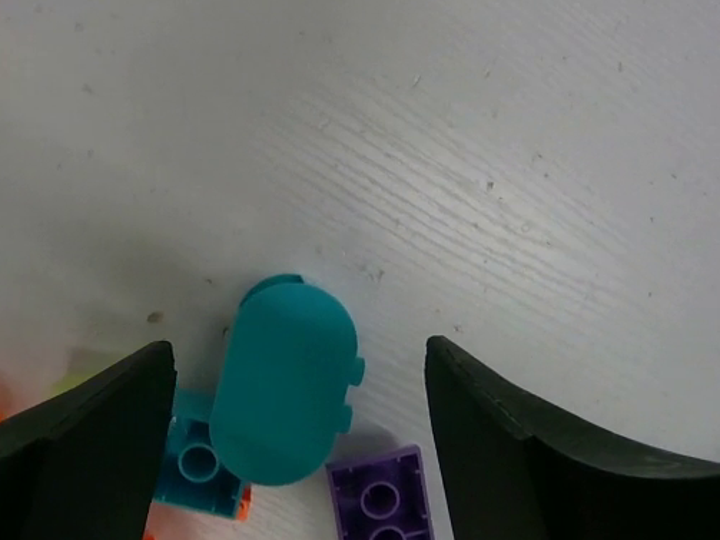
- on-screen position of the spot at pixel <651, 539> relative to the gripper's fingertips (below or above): Below.
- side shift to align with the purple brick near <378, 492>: 2.5 cm to the right.
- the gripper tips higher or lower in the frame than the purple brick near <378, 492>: Higher.
